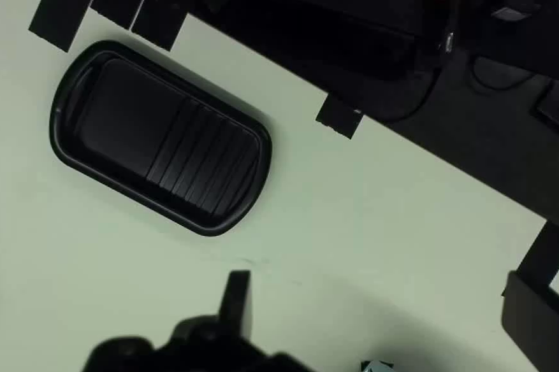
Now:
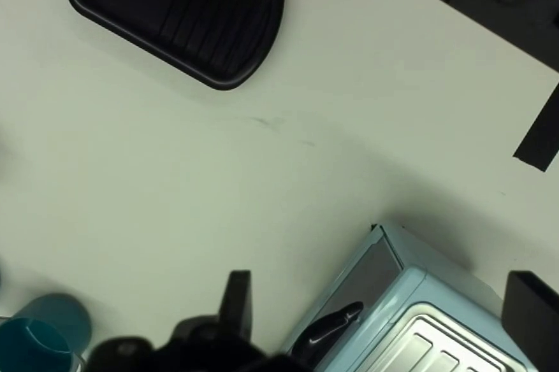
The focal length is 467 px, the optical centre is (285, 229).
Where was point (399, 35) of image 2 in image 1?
[385, 182]
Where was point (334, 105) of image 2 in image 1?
[321, 246]
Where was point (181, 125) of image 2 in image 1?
[165, 265]
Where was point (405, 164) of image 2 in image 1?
[393, 303]
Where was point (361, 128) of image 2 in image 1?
[349, 269]
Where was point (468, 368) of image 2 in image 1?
out of view
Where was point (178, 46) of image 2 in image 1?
[164, 191]
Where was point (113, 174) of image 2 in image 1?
[94, 312]
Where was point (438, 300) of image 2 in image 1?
out of view
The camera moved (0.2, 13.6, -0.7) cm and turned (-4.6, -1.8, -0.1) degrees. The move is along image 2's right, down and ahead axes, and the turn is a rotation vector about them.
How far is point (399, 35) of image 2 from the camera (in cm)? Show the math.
Match in image 1: (385, 182)
Lens distortion: small
Corrected for the turn = (385, 182) rotated by (4.6, 1.8, 0.1) degrees = (402, 143)
Parallax in y = 143 − 35 = 108 px
Pixels from centre = 143 − 229 = -86 px
Depth = (focal length × move down − pixels from centre × move ahead) / parallax = (467 × 13.6 − (-86) × (-0.7)) / 108 = (6351.2 − 60.2) / 108 = 6291 / 108 = 58.2 cm
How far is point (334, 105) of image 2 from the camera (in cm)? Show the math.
Match in image 1: (321, 246)
Lens distortion: small
Corrected for the turn = (321, 246) rotated by (4.6, 1.8, 0.1) degrees = (336, 209)
Parallax in y = 209 − 105 = 104 px
Pixels from centre = 209 − 229 = -20 px
Depth = (focal length × move down − pixels from centre × move ahead) / parallax = (467 × 13.6 − (-20) × (-0.7)) / 104 = (6351.2 − 14) / 104 = 6337.2 / 104 = 60.9 cm
